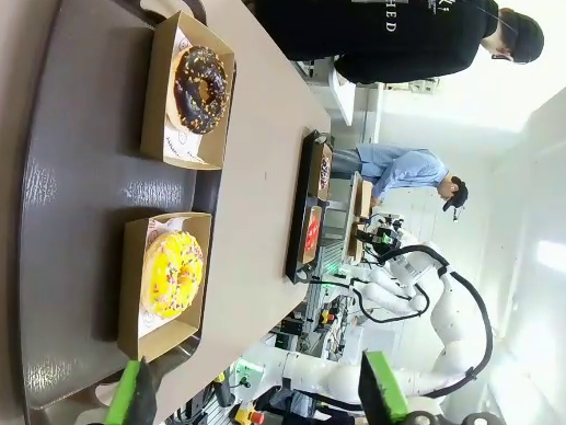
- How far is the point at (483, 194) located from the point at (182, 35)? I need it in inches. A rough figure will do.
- 196 in.
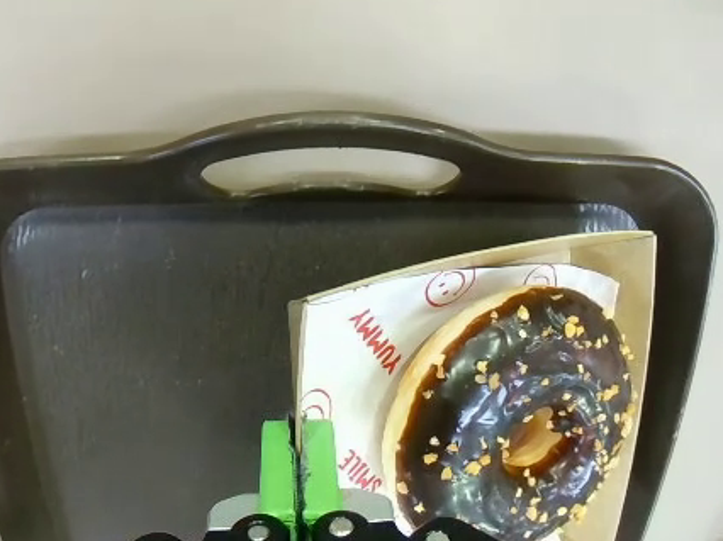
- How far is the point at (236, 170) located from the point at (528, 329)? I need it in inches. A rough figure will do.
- 4 in.
